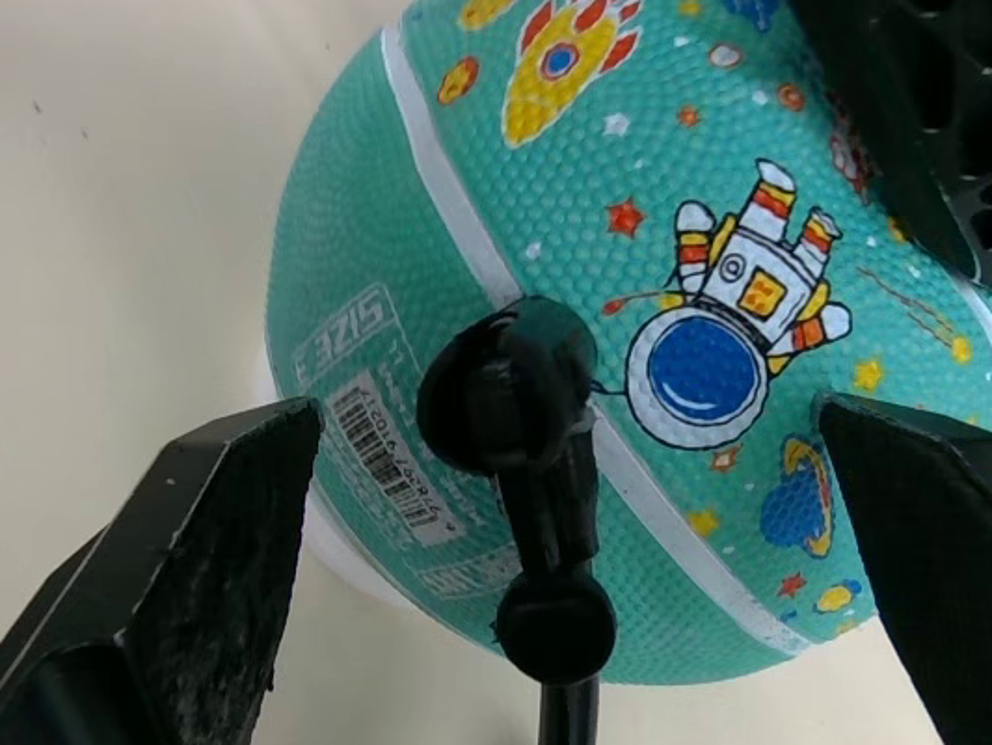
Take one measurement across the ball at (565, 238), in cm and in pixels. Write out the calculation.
Real span ≈ 12.3 cm
Edges: (408, 12), (840, 634)
Apparent span = √((840 - 408)² + (634 - 12)²) = 757 px
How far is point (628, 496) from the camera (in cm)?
10.2
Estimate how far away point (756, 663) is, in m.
0.121
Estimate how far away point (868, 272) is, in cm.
10.0
